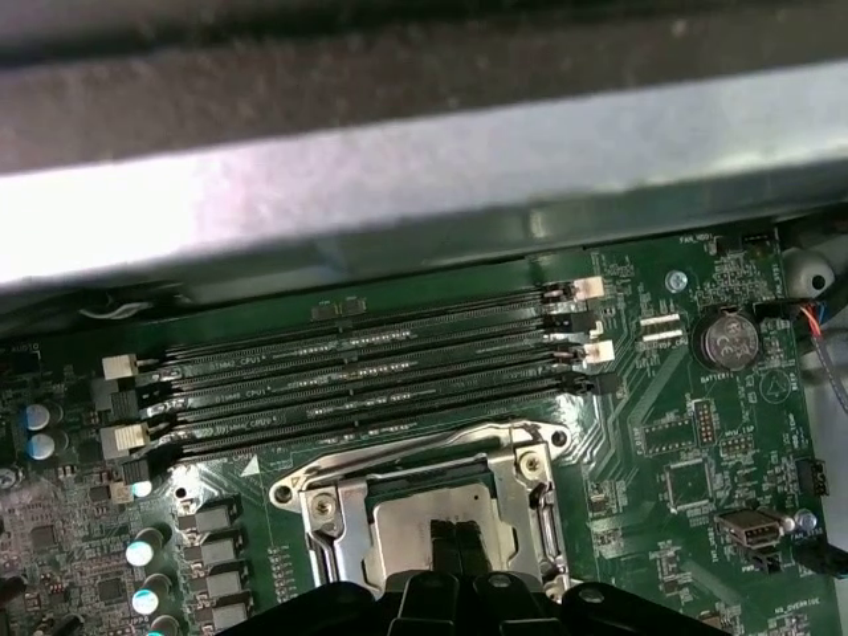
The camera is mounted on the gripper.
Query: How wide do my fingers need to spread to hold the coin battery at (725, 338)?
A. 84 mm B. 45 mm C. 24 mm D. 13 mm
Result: C
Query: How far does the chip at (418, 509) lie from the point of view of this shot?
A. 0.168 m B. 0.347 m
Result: A
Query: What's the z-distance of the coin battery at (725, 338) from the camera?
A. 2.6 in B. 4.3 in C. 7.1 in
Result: C
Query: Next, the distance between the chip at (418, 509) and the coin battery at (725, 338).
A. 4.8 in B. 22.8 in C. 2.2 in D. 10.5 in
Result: A
